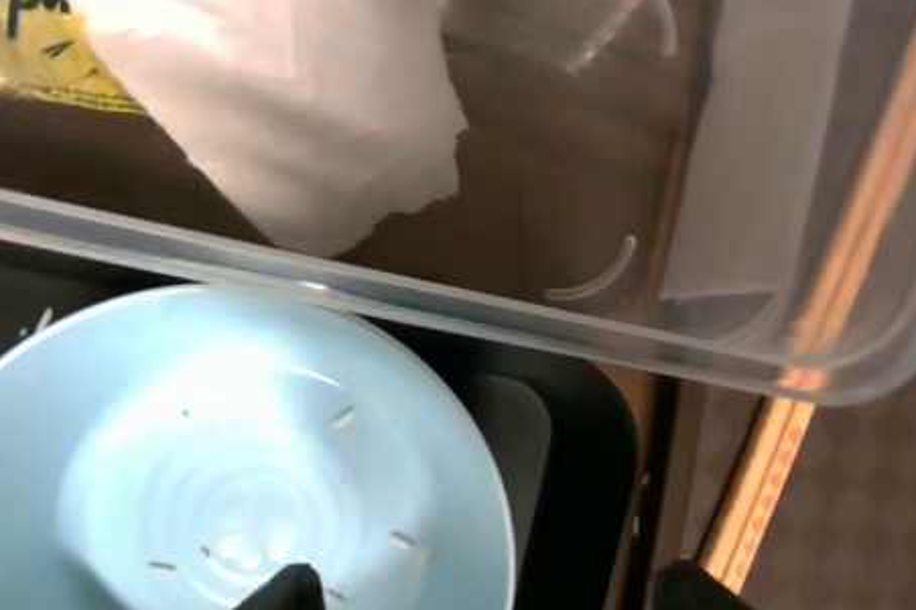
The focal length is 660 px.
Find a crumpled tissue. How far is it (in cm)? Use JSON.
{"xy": [303, 118], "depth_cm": 15.5}
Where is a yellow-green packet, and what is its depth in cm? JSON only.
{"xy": [1, 37], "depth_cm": 15.3}
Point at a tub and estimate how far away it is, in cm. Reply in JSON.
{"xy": [811, 320], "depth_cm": 11.5}
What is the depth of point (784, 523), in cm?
20.2
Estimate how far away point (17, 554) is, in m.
0.15
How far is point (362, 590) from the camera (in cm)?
17.7
